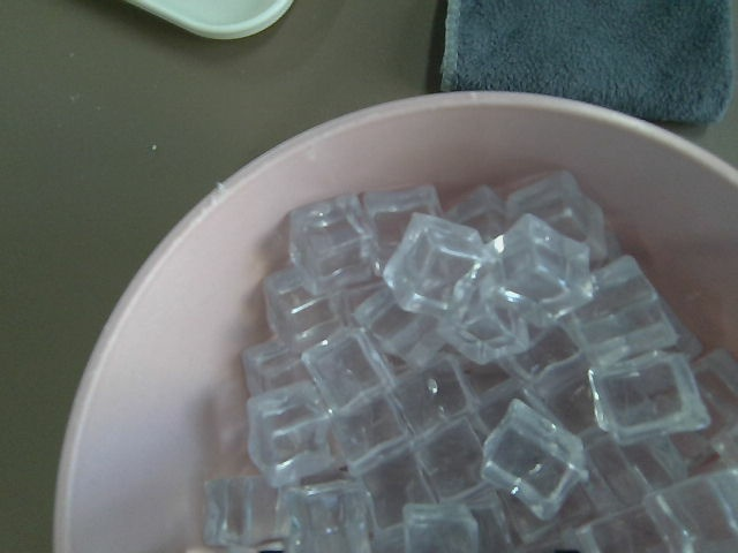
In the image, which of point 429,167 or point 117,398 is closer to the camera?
point 117,398

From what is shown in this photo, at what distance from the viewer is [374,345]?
0.172 metres

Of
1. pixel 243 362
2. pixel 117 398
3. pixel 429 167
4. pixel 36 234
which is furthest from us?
pixel 36 234

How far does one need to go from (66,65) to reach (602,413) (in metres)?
0.269

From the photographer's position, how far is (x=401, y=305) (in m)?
0.166

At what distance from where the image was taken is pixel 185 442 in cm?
16.4

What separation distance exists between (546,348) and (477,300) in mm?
25

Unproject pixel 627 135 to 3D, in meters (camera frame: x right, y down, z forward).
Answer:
(0.065, -0.035, 0.135)

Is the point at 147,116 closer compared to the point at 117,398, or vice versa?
the point at 117,398

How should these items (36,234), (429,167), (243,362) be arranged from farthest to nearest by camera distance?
(36,234) > (243,362) > (429,167)

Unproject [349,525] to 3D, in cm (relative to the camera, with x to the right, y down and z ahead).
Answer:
(-0.6, 7.9, 16.7)

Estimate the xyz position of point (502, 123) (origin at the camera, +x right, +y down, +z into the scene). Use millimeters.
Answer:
(34, -39, 138)

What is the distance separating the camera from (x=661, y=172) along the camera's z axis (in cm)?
14.1

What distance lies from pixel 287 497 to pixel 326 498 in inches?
0.50

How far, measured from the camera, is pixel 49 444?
0.727ft

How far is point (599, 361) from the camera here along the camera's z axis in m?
0.157

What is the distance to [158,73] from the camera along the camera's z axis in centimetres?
24.7

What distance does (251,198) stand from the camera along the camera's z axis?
5.53 inches

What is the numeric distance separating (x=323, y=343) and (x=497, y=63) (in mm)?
145

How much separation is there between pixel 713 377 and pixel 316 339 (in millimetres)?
120

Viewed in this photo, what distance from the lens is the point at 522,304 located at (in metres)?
0.157

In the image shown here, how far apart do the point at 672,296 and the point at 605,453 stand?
2.07 inches

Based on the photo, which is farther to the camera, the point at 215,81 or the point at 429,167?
the point at 215,81
